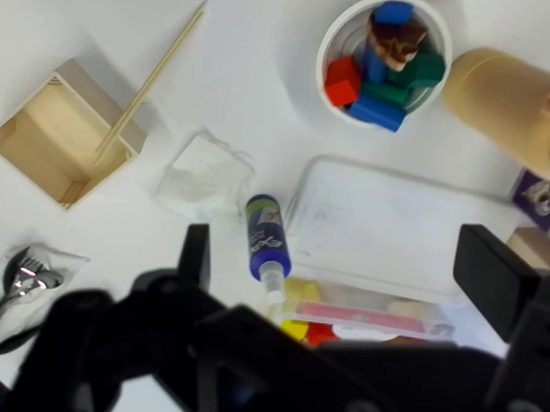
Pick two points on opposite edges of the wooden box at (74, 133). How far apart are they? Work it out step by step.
Actual size: about 14.6 cm
Edges: (30, 178), (110, 98)
Apparent size = sqrt((110 - 30)^2 + (178 - 98)^2) = 113 px
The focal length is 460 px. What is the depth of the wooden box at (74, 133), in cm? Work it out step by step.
Depth = focal length * actual size / apparent size = 460 * 14.6 / 113 = 59.4 cm
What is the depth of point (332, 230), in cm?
67.3
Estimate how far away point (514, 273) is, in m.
0.126
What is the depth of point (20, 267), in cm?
67.7
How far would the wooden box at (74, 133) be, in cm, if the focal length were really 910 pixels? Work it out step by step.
Depth = focal length * actual size / apparent size = 910 * 14.6 / 113 = 117.6 cm
